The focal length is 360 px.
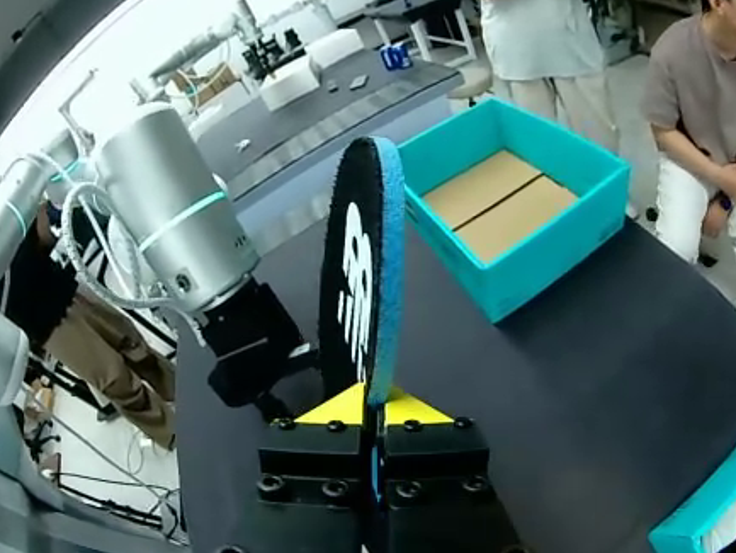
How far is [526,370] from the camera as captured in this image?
0.46 m

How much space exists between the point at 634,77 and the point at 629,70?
0.16m

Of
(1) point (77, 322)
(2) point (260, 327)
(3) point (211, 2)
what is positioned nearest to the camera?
(2) point (260, 327)

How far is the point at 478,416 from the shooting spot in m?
0.45

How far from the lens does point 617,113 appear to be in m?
1.80

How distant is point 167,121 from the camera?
25.7 centimetres

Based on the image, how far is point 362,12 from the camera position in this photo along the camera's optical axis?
3.45 m

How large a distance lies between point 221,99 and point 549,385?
4.38 m

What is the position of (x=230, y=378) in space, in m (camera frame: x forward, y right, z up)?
(0.303, -0.127, -0.095)

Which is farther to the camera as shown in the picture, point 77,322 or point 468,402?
point 77,322

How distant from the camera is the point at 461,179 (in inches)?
29.53

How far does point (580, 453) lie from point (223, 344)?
434 mm

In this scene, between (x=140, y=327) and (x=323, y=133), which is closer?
(x=323, y=133)

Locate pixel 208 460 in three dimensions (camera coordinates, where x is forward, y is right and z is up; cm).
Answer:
(56.5, -30.2, -35.2)

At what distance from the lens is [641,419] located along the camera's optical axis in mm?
334

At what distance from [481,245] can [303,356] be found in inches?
16.16

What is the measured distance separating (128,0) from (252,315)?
15.931 feet

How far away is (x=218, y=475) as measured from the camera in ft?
1.76

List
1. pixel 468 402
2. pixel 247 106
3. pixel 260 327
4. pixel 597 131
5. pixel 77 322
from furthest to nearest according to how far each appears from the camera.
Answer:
pixel 247 106, pixel 77 322, pixel 597 131, pixel 468 402, pixel 260 327

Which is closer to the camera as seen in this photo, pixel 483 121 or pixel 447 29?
pixel 483 121

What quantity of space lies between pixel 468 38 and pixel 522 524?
3827mm

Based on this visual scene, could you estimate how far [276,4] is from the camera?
10.825 ft

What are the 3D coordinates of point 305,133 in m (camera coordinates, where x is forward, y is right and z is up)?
(1.330, -0.254, 0.566)
